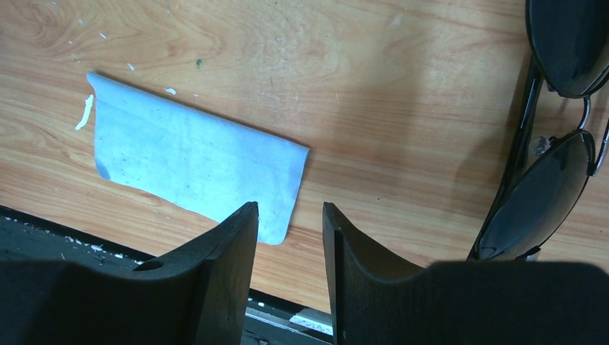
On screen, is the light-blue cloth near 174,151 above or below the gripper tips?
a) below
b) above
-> b
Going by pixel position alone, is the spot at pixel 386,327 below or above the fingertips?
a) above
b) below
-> b
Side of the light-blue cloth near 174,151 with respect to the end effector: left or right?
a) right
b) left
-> b
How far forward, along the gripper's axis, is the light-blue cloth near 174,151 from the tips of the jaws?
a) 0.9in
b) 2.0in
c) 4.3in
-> b
